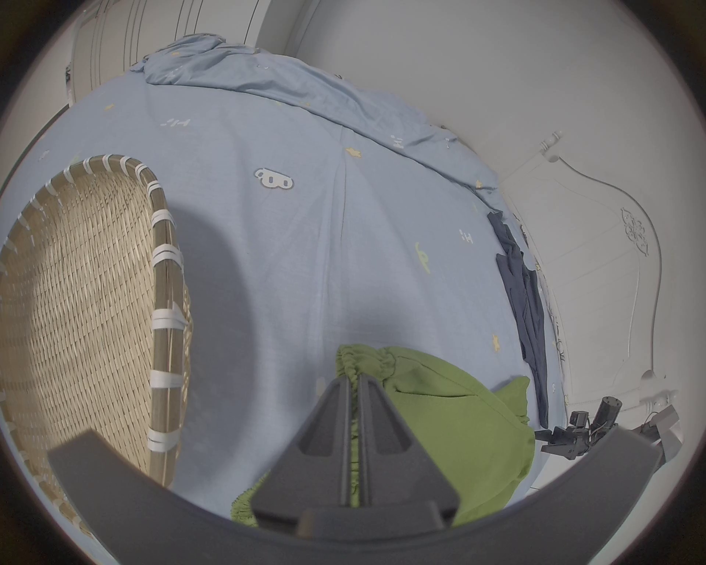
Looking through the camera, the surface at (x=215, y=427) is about 10.1 centimetres away.
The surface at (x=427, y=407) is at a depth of 16.5 centimetres.
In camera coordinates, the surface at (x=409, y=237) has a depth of 28.8 centimetres.
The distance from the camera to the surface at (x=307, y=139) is 27.9 centimetres.
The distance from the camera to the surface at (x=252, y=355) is 13.6 centimetres.
